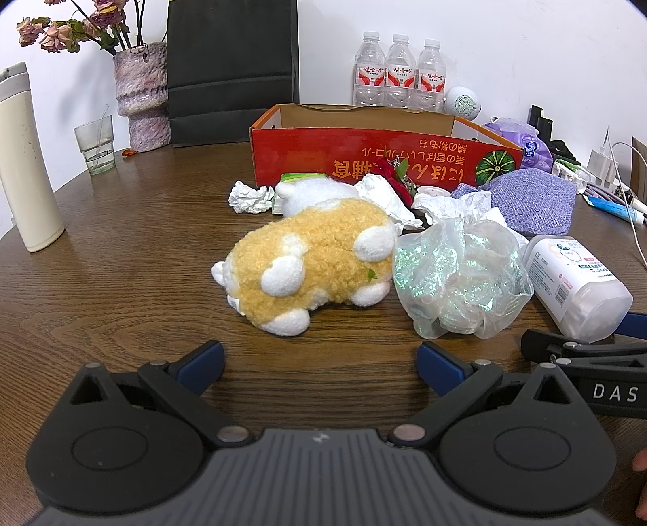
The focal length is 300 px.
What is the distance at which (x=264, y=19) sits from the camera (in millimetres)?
378

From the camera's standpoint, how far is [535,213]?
0.209m

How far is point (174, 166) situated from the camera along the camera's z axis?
420 mm

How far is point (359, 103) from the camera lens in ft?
1.761

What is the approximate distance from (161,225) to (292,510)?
28.8 centimetres

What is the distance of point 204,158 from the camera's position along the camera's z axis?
440mm

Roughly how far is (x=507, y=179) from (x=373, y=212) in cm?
17.8

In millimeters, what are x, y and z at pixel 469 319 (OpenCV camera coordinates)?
(71, 24, 133)

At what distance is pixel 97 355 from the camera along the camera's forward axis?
145 mm

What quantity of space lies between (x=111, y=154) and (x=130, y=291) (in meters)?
0.458

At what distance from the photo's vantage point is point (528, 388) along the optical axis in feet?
0.224

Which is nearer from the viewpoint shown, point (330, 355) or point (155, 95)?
point (330, 355)

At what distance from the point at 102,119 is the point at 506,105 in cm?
86.8

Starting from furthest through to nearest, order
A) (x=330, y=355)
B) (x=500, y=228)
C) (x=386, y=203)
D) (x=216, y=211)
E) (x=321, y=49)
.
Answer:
1. (x=321, y=49)
2. (x=216, y=211)
3. (x=386, y=203)
4. (x=330, y=355)
5. (x=500, y=228)

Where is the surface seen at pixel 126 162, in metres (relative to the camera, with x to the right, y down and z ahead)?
(-0.387, -0.216, 0.478)

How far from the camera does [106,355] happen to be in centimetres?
14.5

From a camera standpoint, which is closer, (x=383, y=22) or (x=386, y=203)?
(x=386, y=203)

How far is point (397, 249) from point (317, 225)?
0.044m

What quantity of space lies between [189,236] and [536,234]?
302 mm

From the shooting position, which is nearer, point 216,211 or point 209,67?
point 216,211

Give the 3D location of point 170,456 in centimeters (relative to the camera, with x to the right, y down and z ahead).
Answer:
(-3.1, 3.7, 4.7)

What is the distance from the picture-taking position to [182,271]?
211mm

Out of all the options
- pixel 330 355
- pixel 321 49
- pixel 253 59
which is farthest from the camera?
pixel 321 49
